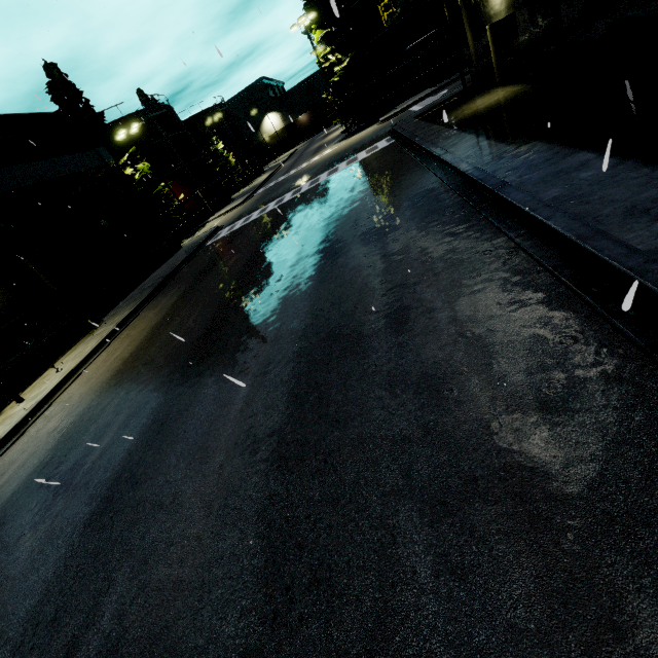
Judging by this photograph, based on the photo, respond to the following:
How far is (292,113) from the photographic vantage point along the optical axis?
262 ft

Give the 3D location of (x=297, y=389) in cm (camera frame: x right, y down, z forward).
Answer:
(-51, 98, 538)

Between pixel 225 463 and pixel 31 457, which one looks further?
pixel 31 457

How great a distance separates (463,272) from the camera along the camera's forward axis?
5.66 meters

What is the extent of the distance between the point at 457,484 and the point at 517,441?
27.8 inches

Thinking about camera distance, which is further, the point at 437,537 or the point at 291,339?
the point at 291,339

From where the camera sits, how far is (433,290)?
5688mm

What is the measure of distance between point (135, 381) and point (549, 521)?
385 inches

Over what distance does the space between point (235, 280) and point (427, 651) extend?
11.7 m

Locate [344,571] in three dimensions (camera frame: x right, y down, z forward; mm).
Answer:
(144, 2181, 2963)

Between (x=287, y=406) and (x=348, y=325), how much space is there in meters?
1.91

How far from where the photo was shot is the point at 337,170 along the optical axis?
2136 cm

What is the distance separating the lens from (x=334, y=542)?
320cm

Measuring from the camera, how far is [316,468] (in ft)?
13.1

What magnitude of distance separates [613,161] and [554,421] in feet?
17.1

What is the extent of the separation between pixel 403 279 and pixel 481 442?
151 inches

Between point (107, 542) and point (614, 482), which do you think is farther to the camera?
point (107, 542)

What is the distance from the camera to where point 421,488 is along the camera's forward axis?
3199 millimetres

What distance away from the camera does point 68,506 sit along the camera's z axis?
5965 millimetres

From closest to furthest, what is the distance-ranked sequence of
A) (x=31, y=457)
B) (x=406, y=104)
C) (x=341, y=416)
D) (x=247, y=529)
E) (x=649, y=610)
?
(x=649, y=610)
(x=247, y=529)
(x=341, y=416)
(x=31, y=457)
(x=406, y=104)

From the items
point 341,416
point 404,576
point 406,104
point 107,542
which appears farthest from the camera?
point 406,104

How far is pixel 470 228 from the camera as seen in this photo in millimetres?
6754

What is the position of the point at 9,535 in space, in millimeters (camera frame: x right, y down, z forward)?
(-5985, 3865, 6168)
